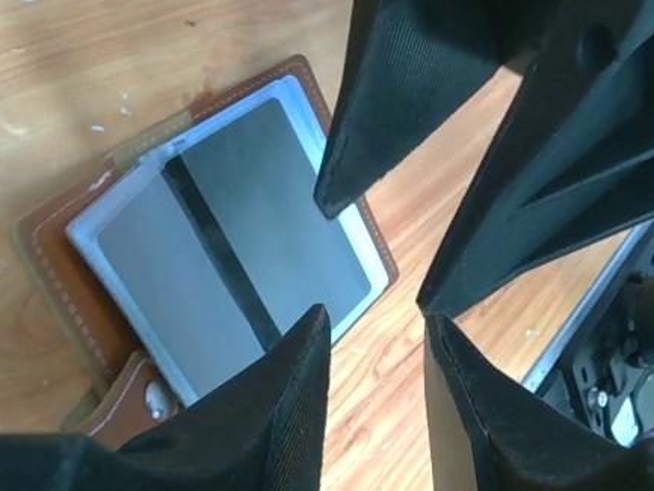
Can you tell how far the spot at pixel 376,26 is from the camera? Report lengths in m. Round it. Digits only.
0.17

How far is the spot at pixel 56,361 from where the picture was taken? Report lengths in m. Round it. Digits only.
0.19

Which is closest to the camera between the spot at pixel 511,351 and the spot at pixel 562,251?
spot at pixel 562,251

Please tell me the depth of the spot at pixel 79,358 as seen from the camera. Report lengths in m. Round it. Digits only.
0.20

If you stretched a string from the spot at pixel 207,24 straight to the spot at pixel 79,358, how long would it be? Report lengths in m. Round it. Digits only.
0.12

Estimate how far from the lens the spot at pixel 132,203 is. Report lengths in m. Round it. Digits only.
0.19

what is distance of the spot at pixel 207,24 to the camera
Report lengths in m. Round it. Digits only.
0.23

